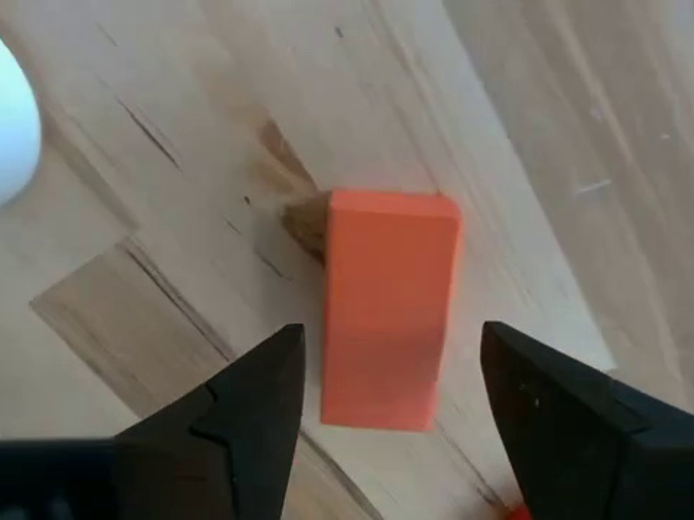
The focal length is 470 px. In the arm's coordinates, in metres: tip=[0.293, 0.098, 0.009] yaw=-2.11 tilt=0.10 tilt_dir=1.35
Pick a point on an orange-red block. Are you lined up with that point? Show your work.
Orange-red block: pixel (386, 308)
Where the gripper would land: (399, 335)
Error right in the picture ≈ -0.003 m
Error up in the picture ≈ 0.007 m
Picture right, in the arm's axes = (cos(yaw), sin(yaw)) = (cos(-2.11), sin(-2.11)) = (-0.513, -0.858)
Picture up, in the arm's axes = (-sin(yaw), cos(yaw)) = (0.858, -0.513)
Move = error right × picture right + error up × picture up = -0.003 × (-0.513, -0.858) + 0.007 × (0.858, -0.513) = (0.008, -0.001) m
Goal = tip + move = (0.293, 0.098) + (0.008, -0.001) = (0.301, 0.097) m
Distance to move = √(0.008² + (-0.001)²) = 0.008 m
Lined up (within 0.02 m)? 0.008 < 0.02, so yes
